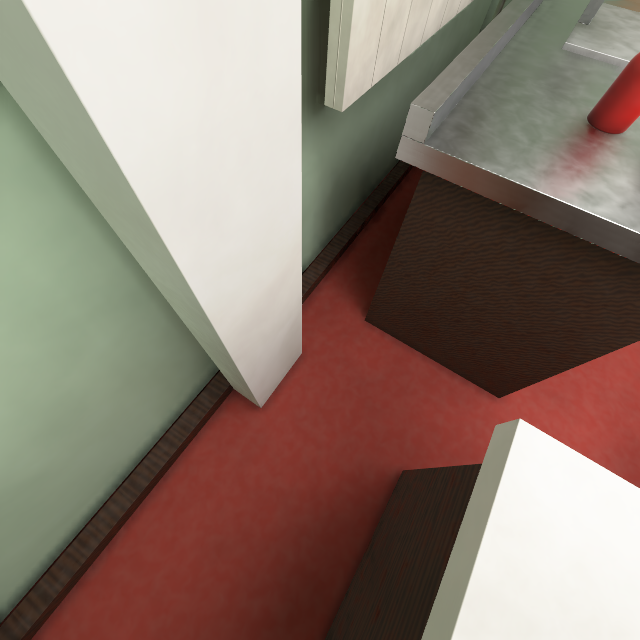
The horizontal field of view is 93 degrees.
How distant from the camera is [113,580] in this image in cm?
107.0

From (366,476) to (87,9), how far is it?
4.662 ft

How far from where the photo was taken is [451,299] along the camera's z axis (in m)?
1.137

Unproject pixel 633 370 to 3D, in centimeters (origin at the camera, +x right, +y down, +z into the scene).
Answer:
(162.8, 26.2, 156.0)

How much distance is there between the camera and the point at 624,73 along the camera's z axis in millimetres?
709

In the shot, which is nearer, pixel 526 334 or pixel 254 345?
pixel 254 345

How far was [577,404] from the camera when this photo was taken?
4.789 feet

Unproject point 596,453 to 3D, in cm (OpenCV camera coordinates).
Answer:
(124.9, 60.3, 135.8)

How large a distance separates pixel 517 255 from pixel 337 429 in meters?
0.966

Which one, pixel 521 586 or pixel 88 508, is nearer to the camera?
pixel 521 586

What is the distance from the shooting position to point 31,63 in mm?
256

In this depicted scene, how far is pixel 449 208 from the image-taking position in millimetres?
870

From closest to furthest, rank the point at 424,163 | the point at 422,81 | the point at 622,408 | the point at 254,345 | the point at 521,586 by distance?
1. the point at 521,586
2. the point at 424,163
3. the point at 254,345
4. the point at 622,408
5. the point at 422,81

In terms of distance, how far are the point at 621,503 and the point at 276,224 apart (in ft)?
2.606

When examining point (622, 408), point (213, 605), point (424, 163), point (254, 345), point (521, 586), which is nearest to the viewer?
point (521, 586)

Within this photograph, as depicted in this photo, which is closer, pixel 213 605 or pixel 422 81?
pixel 213 605

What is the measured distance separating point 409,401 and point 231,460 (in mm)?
839

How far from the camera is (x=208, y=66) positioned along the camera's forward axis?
33.7 cm

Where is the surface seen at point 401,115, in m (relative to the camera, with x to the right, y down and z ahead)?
(0.489, -1.226, 1.802)

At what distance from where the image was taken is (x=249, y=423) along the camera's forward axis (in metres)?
1.341

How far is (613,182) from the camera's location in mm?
688

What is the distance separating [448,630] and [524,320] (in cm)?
89.8

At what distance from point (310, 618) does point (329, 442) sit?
1.895 ft
